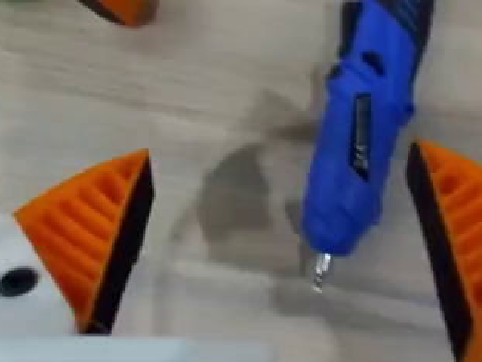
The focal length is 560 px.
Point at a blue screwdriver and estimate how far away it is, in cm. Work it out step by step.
Position in the image: (368, 113)
Edges: (328, 98), (411, 114)
Span in pixels = √((411 - 328)² + (114 - 98)²) = 85 px
Actual span ≈ 5.1 cm
Distance = focal length · actual span / span in pixels = 560 · 5.1 / 85 = 33.6 cm
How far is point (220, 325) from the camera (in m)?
0.367
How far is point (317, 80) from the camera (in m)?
0.369
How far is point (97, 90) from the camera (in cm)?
37.2
